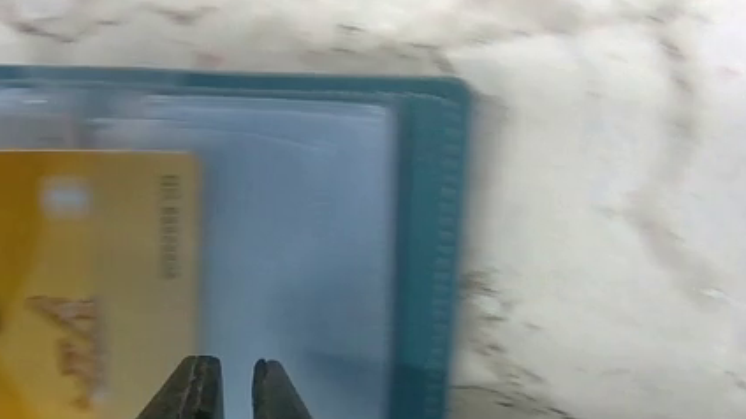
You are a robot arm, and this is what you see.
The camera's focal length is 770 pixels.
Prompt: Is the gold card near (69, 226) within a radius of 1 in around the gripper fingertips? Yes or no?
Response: no

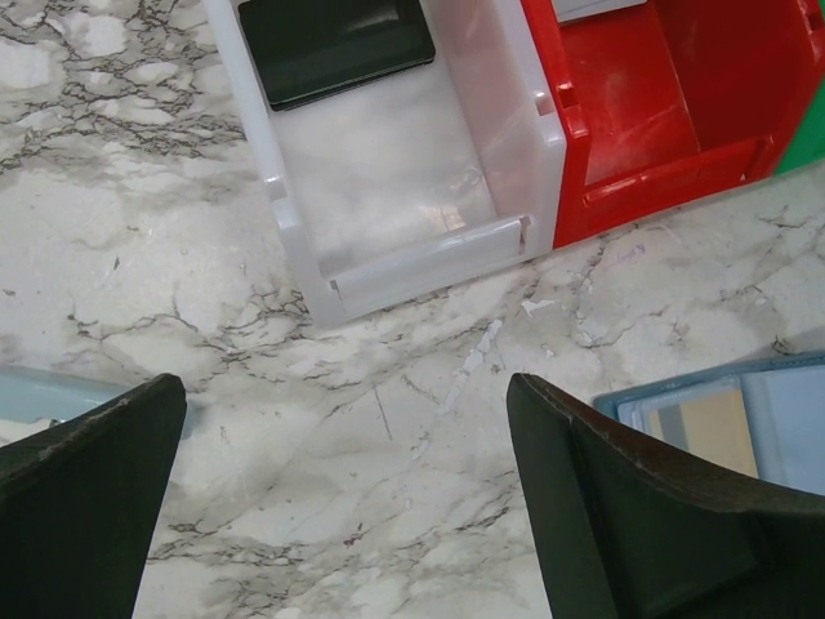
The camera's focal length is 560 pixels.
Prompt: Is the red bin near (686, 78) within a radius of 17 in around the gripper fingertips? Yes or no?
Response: yes

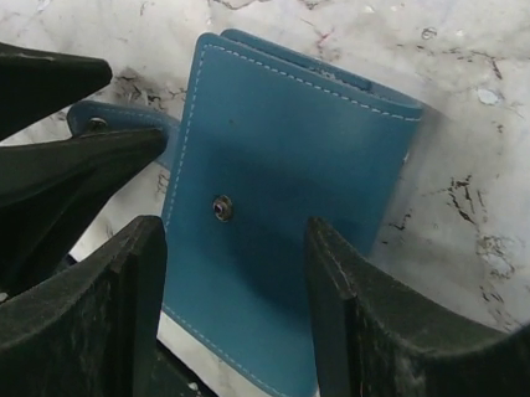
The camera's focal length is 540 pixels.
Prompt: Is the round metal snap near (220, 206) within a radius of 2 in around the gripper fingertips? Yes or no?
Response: yes

